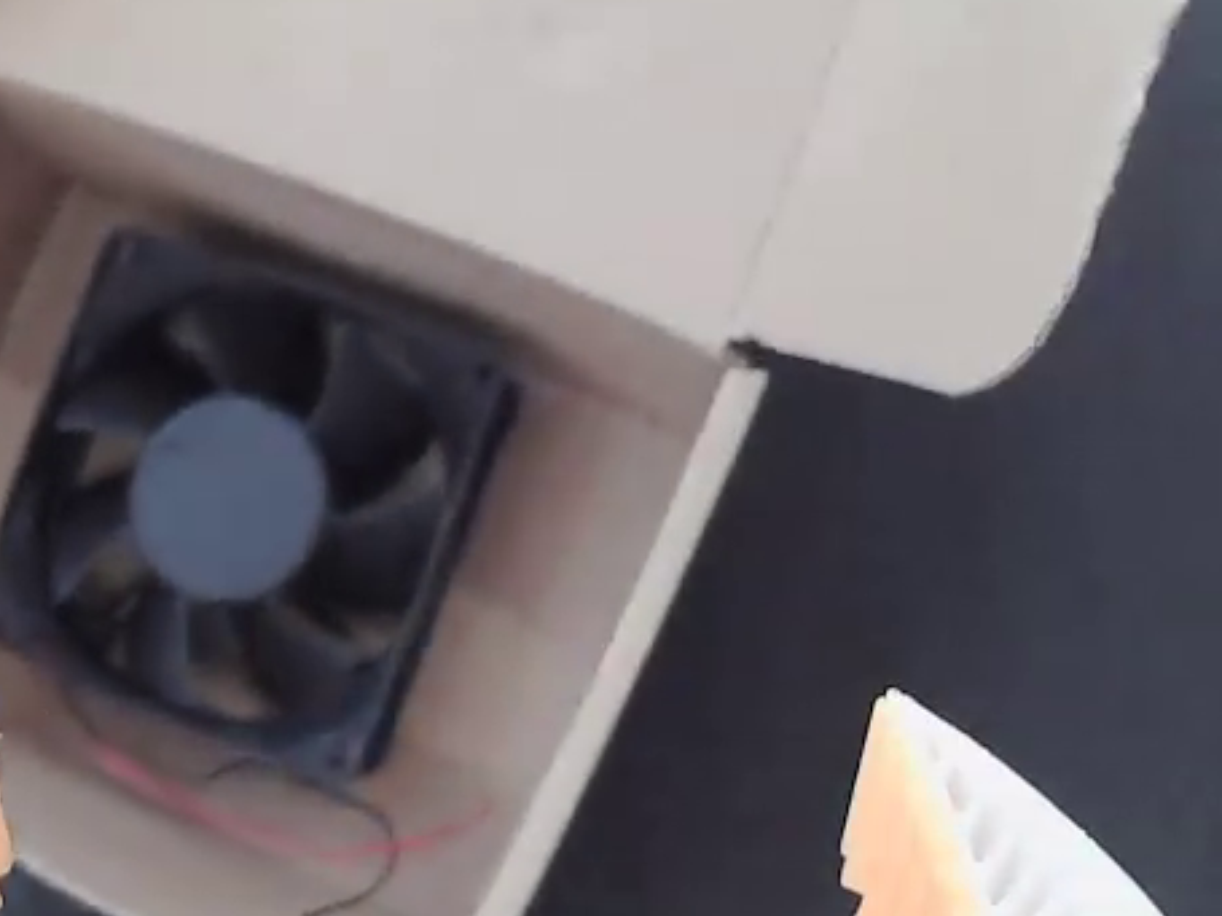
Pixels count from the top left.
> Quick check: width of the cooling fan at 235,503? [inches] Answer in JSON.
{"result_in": 3.7}
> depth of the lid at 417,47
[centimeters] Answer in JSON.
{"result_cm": 24.0}
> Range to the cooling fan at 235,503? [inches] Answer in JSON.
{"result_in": 11.9}
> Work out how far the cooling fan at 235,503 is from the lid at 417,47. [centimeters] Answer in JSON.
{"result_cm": 10.5}
